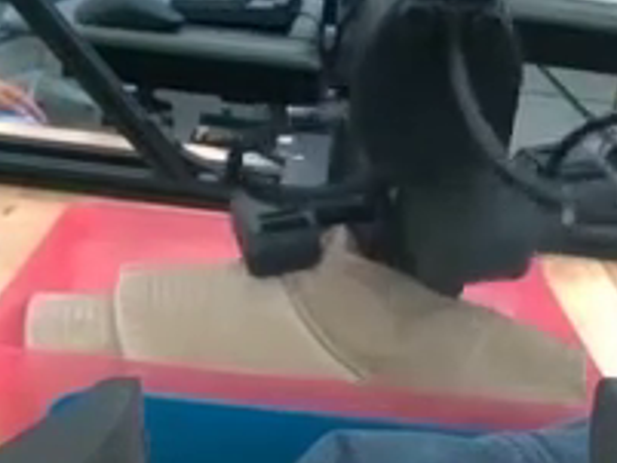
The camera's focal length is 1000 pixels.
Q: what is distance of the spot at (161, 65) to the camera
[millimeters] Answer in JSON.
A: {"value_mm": 1114}
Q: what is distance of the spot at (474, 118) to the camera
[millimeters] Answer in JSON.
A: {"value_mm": 345}
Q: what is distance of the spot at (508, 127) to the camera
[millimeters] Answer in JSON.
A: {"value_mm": 363}
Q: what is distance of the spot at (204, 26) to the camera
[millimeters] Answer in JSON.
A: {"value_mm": 1186}
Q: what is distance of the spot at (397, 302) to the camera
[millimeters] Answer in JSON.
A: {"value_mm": 423}
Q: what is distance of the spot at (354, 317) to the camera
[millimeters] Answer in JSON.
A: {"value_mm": 417}
